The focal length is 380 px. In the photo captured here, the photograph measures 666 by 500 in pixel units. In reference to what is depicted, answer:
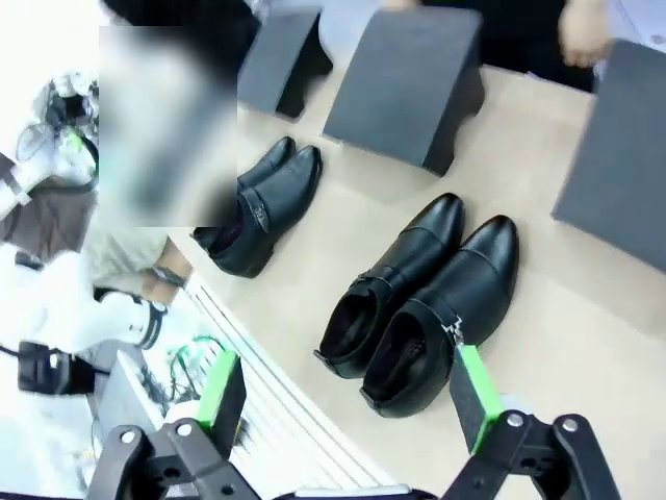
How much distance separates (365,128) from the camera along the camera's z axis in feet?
1.79

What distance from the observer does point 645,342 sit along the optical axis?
0.30 m

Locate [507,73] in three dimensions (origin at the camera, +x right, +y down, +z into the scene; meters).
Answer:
(0.281, -0.298, 0.513)

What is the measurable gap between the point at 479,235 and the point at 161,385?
889 millimetres

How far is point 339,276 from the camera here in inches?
22.51

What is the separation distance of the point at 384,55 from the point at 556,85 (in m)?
0.28

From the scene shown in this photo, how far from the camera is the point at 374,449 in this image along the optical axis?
44.6 cm

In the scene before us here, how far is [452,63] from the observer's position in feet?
1.50

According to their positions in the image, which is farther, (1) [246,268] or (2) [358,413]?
(1) [246,268]

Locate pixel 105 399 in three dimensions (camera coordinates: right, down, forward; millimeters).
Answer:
(-772, 478, 1044)

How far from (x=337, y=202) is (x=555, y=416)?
0.46 metres

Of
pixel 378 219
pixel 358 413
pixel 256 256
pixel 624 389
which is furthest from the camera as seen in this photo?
pixel 256 256

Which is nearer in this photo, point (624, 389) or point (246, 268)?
point (624, 389)

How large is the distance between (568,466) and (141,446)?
0.374ft

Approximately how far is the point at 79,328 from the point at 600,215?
90.5cm

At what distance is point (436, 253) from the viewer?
0.44 metres

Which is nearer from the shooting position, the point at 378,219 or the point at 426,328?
the point at 426,328

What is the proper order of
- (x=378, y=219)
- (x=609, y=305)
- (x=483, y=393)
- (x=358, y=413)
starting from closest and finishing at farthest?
(x=483, y=393) < (x=609, y=305) < (x=358, y=413) < (x=378, y=219)

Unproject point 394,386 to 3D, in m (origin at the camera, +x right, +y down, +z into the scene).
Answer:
(0.066, 0.139, 0.386)

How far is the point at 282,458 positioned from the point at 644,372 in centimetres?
64.9

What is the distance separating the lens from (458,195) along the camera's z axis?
0.50 meters

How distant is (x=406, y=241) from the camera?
465 millimetres

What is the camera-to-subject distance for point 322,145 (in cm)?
69.5
